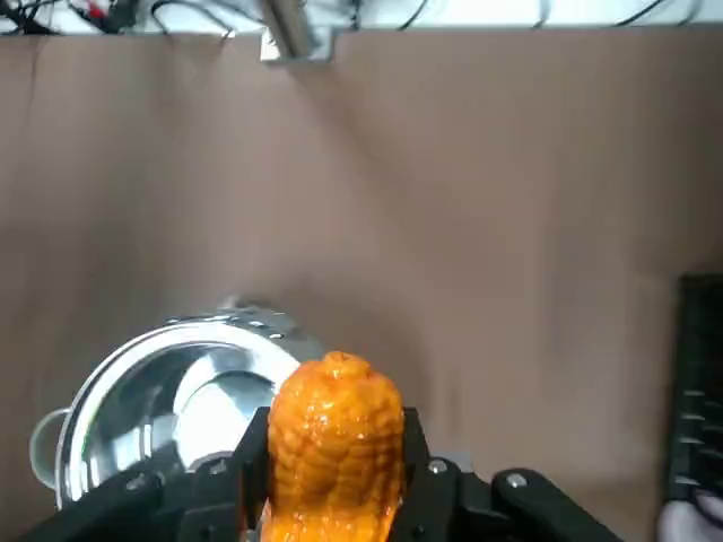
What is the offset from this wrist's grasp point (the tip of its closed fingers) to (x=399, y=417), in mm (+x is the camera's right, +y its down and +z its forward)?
(19, -12, -27)

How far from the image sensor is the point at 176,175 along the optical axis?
0.518 m

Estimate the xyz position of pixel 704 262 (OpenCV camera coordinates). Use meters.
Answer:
(0.363, -0.011, 0.461)

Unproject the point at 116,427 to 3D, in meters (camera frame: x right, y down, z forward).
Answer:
(-0.225, 0.142, 0.397)

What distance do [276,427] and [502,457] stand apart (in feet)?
1.338

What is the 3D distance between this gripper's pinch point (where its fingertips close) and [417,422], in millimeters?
33

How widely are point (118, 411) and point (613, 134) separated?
578 mm

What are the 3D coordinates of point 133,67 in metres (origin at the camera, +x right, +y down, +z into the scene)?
(-0.282, -0.254, 0.534)

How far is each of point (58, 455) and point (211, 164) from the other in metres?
0.329

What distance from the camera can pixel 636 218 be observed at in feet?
1.545

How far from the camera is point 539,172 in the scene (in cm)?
48.4

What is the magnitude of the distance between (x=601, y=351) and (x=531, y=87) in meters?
0.303

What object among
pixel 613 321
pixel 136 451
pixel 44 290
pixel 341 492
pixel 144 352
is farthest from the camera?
pixel 44 290

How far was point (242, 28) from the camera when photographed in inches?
20.73

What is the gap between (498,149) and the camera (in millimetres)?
490

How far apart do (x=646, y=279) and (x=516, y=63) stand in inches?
11.00

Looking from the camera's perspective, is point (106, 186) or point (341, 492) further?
point (106, 186)

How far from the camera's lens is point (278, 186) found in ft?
1.661

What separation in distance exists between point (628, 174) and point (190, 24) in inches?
21.39

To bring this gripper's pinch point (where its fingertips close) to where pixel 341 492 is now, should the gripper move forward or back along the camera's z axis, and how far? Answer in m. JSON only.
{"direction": "back", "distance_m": 0.038}

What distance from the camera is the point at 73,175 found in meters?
0.528

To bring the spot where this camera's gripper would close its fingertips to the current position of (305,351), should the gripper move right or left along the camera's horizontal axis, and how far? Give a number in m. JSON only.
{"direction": "left", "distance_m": 0.043}

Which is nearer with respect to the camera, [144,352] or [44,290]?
[144,352]

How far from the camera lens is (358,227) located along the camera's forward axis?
49.5 cm

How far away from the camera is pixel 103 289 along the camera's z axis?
0.512 meters

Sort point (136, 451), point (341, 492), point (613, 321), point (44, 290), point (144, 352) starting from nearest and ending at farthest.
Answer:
point (341, 492), point (144, 352), point (136, 451), point (613, 321), point (44, 290)
